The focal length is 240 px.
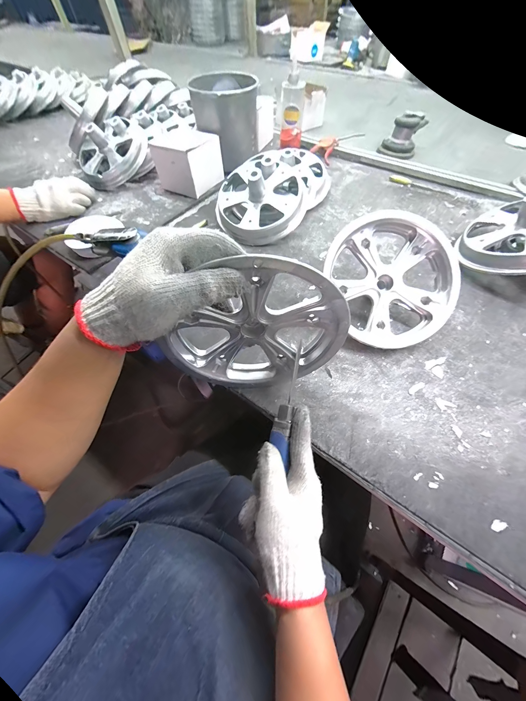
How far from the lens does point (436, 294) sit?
0.395m

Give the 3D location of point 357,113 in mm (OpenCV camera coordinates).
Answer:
(373, -933, 943)

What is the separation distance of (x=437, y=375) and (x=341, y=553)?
0.365 metres

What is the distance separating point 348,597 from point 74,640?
39.0 cm

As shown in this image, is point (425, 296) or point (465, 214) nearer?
point (425, 296)

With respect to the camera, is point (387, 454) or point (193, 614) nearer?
point (193, 614)

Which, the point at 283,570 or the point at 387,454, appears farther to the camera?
the point at 387,454

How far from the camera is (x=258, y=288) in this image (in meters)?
0.246

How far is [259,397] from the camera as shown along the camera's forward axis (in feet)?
1.199

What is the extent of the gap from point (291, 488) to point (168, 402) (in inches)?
36.61

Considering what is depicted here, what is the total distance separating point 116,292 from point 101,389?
118 millimetres

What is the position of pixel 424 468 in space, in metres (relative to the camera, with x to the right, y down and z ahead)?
(0.209, 0.152, 0.309)

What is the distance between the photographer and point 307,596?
0.729ft

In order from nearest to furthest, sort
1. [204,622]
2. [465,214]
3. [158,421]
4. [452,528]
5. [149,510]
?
1. [204,622]
2. [452,528]
3. [149,510]
4. [465,214]
5. [158,421]

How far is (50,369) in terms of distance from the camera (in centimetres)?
22.8

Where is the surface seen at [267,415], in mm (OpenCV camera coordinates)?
(7, 96, 355)

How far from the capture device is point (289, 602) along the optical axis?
219mm

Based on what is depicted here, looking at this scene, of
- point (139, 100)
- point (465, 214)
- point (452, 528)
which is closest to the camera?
point (452, 528)

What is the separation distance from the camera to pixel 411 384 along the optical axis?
36.8cm

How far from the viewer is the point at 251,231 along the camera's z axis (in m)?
0.527

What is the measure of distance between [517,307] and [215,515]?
2.104ft

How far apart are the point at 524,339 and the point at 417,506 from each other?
34.8 centimetres

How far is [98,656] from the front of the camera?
166mm
